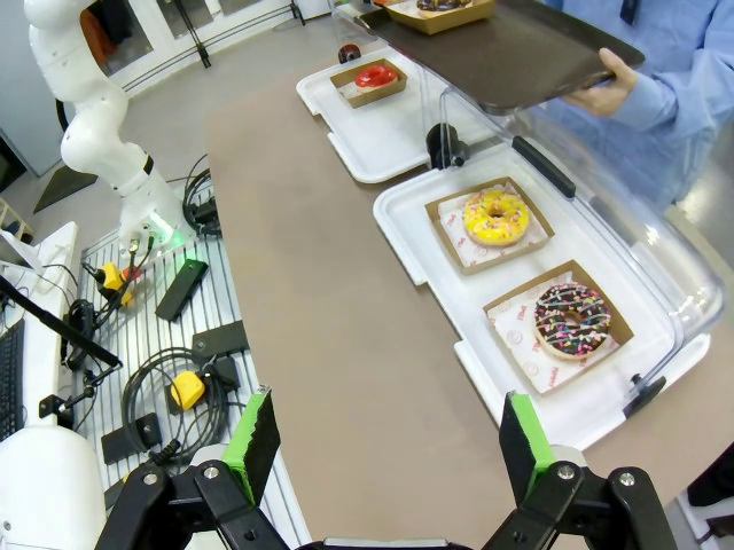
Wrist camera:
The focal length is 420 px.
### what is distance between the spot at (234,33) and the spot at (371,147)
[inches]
I'd say 143.8 inches.

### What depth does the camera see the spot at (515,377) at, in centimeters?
44.7 centimeters, roughly.

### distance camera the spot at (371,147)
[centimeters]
Its depth is about 72.8 centimeters.

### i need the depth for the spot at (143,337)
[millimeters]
Roughly 801 millimeters.

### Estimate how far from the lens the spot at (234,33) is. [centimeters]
That's 335.0 centimeters.

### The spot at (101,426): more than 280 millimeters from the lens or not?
Yes.

